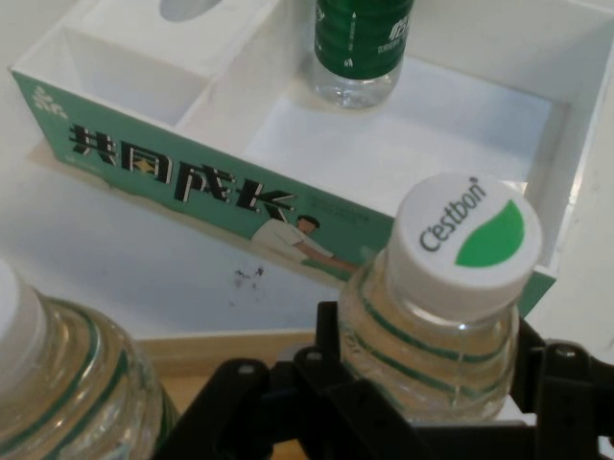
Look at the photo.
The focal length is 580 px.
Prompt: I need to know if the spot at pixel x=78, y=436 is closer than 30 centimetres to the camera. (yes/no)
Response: yes

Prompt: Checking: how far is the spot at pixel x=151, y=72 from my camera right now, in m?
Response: 0.336 metres

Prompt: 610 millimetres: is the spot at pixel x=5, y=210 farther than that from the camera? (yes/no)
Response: no

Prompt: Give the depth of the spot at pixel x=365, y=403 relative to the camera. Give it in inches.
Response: 4.2 inches

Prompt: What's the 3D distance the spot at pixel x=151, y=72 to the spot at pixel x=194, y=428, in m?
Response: 0.268 metres

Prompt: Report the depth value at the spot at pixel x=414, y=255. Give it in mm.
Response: 129 millimetres

